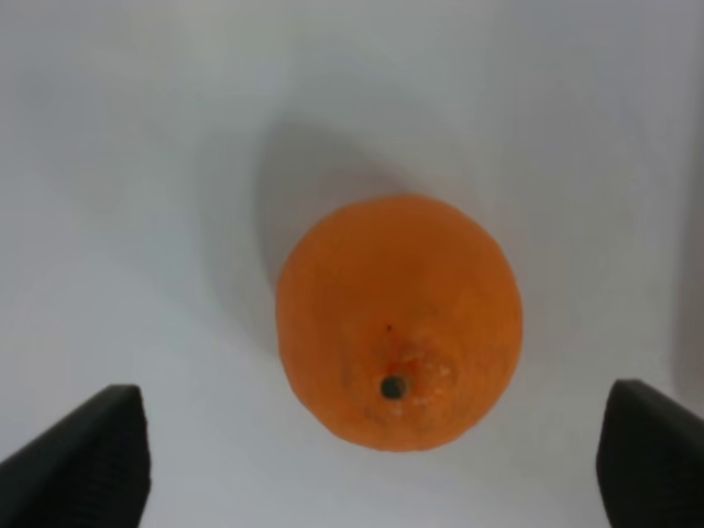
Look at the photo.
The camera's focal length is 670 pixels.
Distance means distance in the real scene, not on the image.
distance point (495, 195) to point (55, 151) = 6 inches.
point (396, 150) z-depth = 10 inches.
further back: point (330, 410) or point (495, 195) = Point (495, 195).
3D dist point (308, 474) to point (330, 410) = 3 inches.
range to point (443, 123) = 10 inches.
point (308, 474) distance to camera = 11 inches.
